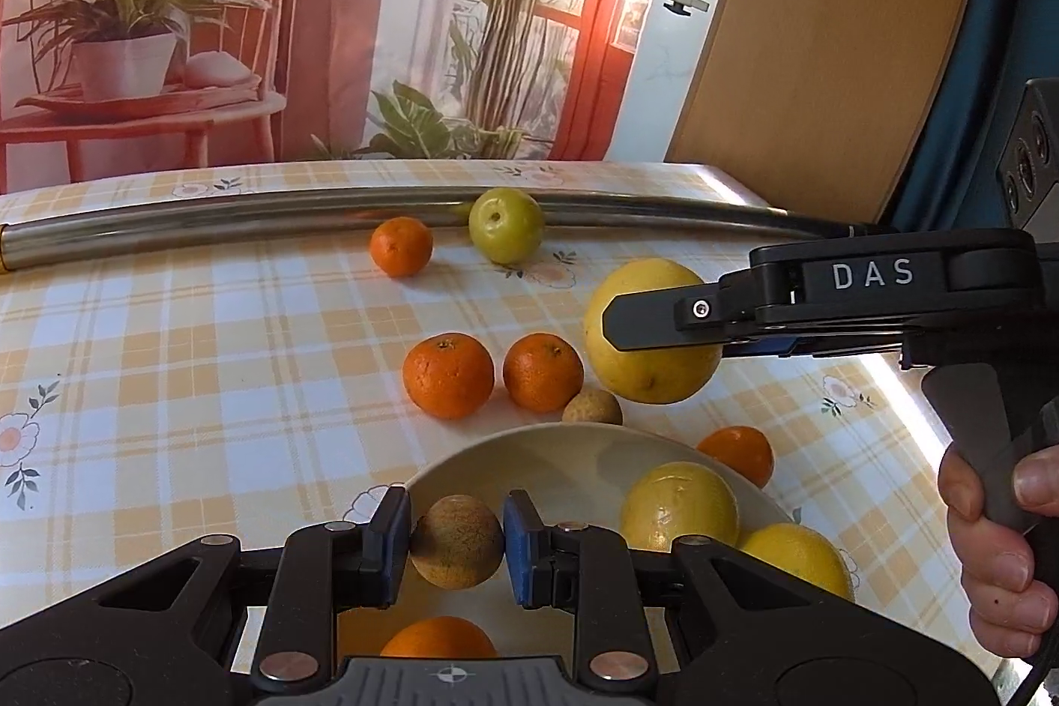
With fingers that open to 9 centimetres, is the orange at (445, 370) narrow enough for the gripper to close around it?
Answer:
yes
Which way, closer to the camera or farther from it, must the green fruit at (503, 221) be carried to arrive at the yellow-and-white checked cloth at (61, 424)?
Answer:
closer
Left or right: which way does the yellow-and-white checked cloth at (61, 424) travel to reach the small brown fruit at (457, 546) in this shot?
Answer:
right
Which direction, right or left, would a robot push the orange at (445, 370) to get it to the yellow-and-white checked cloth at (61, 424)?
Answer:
left
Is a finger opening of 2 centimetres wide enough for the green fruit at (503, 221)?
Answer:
no
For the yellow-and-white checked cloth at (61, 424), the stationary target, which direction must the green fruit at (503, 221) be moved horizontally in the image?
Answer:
left
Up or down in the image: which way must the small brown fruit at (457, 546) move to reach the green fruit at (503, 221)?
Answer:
up
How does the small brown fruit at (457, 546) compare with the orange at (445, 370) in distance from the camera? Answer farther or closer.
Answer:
closer
